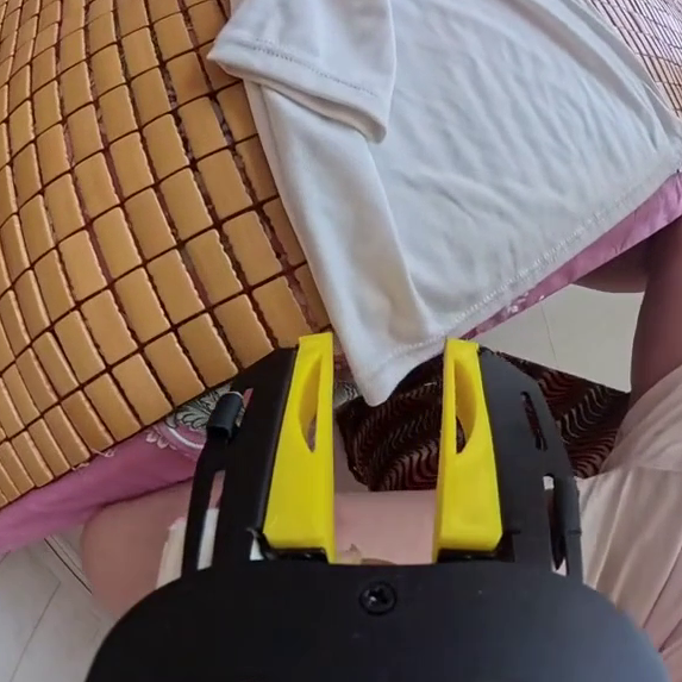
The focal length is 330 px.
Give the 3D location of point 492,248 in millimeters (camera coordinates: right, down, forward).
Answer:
(101, -64, 206)

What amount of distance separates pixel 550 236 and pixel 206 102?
256 mm

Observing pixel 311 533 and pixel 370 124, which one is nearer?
pixel 311 533

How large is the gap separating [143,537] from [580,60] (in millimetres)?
553

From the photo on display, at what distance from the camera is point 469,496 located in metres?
0.065

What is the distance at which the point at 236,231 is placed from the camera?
7.16 inches

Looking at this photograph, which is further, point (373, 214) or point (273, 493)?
point (373, 214)

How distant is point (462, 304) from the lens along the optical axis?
213 mm

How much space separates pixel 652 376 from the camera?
25.7 centimetres

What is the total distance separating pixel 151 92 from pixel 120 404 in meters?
0.193

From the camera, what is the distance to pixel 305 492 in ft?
0.233

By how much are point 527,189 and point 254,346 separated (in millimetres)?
216

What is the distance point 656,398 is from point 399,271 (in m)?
0.300

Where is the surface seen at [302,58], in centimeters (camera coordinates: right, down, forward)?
(-3.1, -17.5, 16.6)

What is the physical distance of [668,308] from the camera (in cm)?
26.5

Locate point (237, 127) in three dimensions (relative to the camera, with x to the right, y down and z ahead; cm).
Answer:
(-6.6, -12.6, 17.4)

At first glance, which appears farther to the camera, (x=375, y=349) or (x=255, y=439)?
(x=375, y=349)

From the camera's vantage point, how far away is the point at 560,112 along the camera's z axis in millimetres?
199

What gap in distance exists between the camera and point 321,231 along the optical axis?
18.2cm

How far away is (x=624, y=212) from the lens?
22.3 cm

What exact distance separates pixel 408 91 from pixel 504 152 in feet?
0.263
